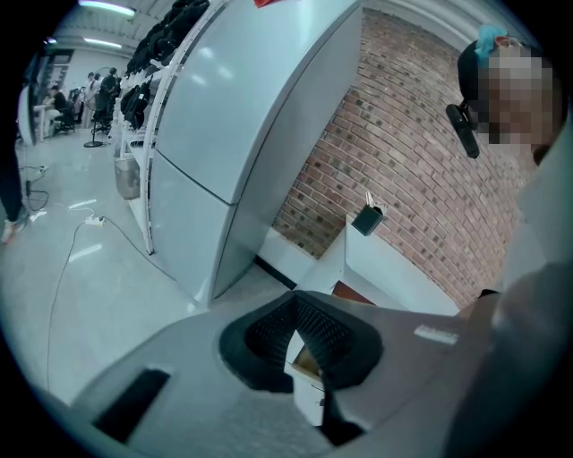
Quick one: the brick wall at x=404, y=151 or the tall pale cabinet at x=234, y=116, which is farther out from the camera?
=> brick wall
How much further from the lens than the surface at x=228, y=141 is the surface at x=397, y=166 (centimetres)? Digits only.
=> 35.4
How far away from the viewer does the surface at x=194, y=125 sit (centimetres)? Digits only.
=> 29.3
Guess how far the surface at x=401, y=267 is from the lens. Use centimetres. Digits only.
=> 49.3
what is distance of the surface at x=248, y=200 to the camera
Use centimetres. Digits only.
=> 41.9
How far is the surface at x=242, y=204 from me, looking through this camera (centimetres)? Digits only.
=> 39.5
